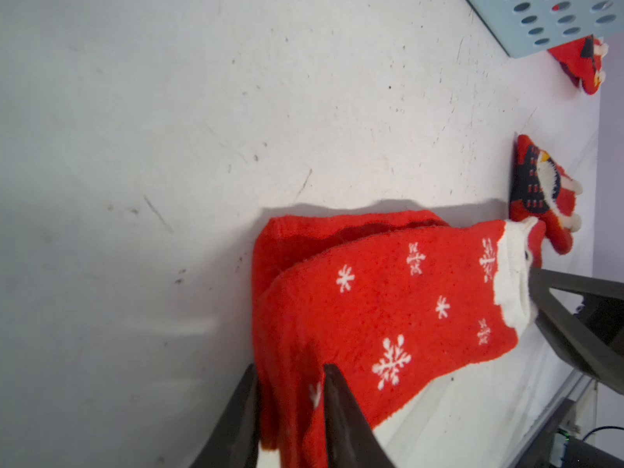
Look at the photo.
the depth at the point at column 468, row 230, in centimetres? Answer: 16.0 cm
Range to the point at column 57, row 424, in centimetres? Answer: 6.4 cm
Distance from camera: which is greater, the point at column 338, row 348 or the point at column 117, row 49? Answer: the point at column 338, row 348
